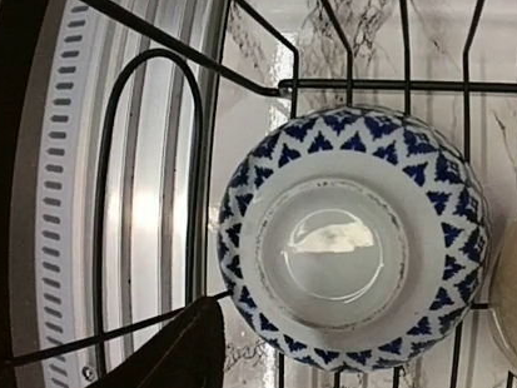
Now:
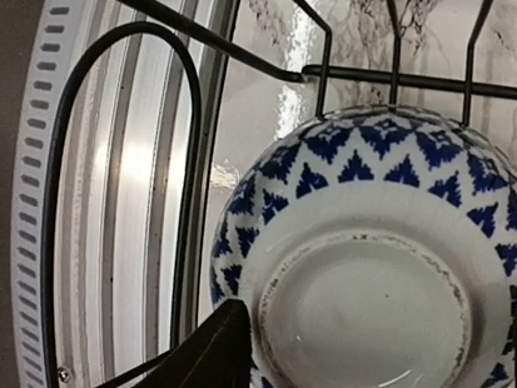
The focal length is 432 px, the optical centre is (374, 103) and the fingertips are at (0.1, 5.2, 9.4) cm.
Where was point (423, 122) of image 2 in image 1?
[371, 111]
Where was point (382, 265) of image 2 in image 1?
[340, 205]
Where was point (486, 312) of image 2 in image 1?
[421, 239]
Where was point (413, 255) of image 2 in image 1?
[360, 194]
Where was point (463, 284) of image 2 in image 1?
[398, 214]
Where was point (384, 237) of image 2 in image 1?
[339, 182]
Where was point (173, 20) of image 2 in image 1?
[173, 45]
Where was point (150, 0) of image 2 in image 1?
[155, 29]
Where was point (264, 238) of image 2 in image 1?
[257, 197]
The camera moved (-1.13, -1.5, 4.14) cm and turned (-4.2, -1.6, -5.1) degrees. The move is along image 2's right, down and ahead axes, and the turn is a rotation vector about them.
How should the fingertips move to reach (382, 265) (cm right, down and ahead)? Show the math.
In image 1: (340, 205)
Lens distortion: small
With the camera's turn undone = (340, 205) rotated by (4.2, 1.6, 5.1) degrees = (345, 169)
Parallax in y = 169 − 265 = -96 px
Pixels from centre = 169 − 103 = 66 px
Depth = (focal length × move down − pixels from centre × move ahead) ÷ parallax = (432 × (-1.5) − 66 × 4.14) ÷ (-96) = (-648 − 273.24) ÷ (-96) = -921.24 ÷ (-96) = 9.6 cm
Right of the camera ≈ 0.2 cm
Down from the camera ≈ 3.8 cm
Offset = (right, down, depth) − fingertips = (0.2, 3.8, 9.6) − (0.1, 5.2, 9.4) = (0.1, -1.4, 0.2) cm
Between the fingers? maybe
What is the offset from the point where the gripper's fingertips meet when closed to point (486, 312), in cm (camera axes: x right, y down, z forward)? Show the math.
In image 1: (421, 239)
Lens distortion: too large to triangulate
Estimated depth ≈ 9.2 cm
Right of the camera ≈ 2.7 cm
Down from the camera ≈ 5.0 cm
Offset = (right, down, depth) − fingertips = (2.7, 5.0, 9.2) − (0.1, 5.2, 9.4) = (2.6, -0.2, -0.2) cm
Between the fingers? maybe
